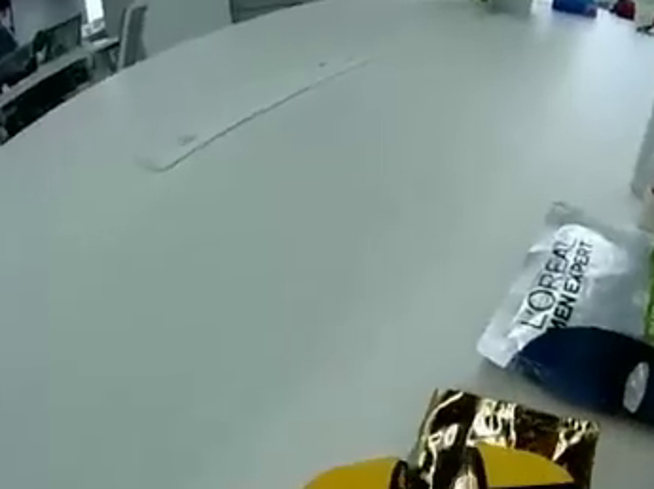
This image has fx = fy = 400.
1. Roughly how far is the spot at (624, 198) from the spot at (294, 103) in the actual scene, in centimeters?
~29.3 cm.
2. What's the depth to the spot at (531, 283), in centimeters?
~16.1 cm.
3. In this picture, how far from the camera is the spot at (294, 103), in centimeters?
~36.7 cm.
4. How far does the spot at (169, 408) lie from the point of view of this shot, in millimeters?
~149 mm.
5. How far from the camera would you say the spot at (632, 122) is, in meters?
~0.277 m.
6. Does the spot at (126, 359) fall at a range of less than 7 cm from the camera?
No.
